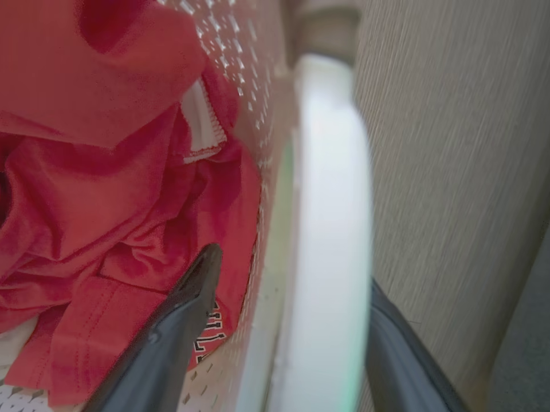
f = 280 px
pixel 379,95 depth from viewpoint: 18 centimetres
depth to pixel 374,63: 18 centimetres
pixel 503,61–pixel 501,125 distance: 4 centimetres
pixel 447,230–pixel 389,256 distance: 4 centimetres
